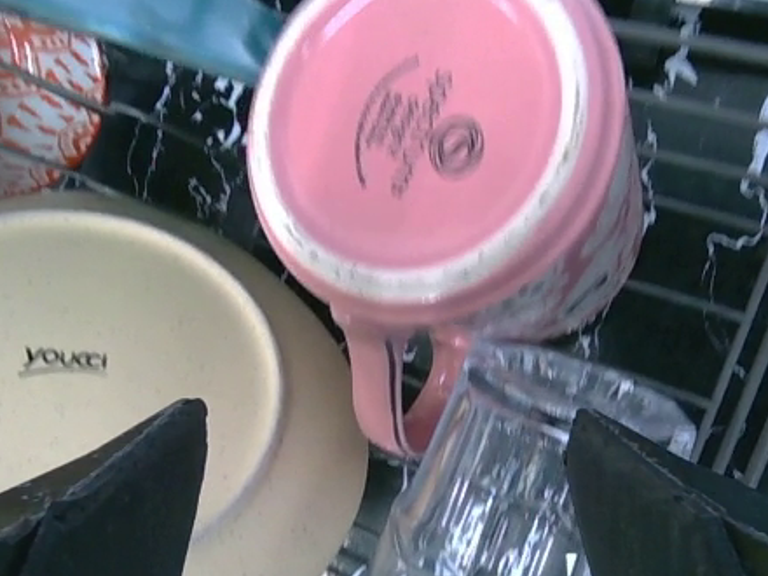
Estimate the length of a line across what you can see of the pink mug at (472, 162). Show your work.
Real size ≈ 7.9 cm
Endpoints: (282, 257), (624, 87)
Size in pixels = √((624 − 282)² + (257 − 87)²) = 382 px
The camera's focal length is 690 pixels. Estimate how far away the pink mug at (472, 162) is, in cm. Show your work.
Distance from the camera = focal length × real size / size in pixels = 690 × 7.9 / 382 = 14.3 cm
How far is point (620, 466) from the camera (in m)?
0.113
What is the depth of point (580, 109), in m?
0.130
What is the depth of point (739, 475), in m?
0.241
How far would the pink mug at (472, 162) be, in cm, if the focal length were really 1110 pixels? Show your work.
Distance from the camera = focal length × real size / size in pixels = 1110 × 7.9 / 382 = 23.0 cm
